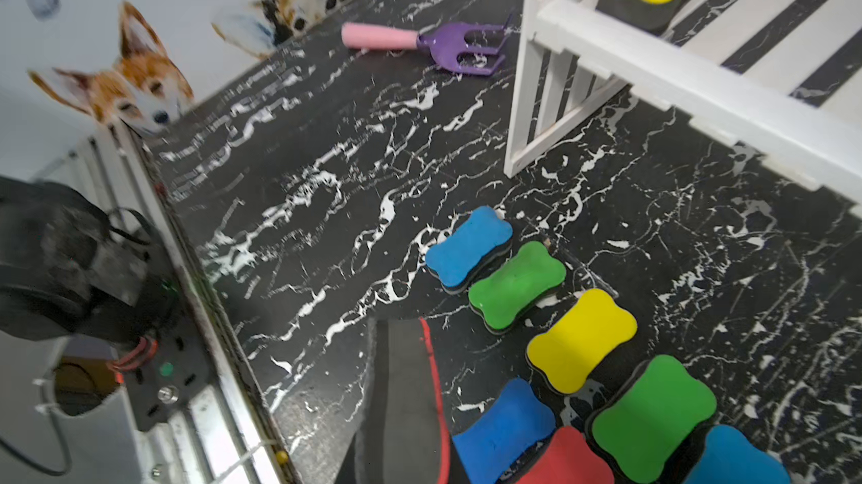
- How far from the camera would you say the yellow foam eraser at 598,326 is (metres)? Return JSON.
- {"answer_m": 0.233}
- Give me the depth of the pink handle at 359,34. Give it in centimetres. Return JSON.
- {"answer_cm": 43.6}
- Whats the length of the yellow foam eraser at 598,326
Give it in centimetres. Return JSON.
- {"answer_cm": 6.8}
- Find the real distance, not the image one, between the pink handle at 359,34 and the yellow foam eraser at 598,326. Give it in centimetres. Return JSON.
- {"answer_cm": 41.1}
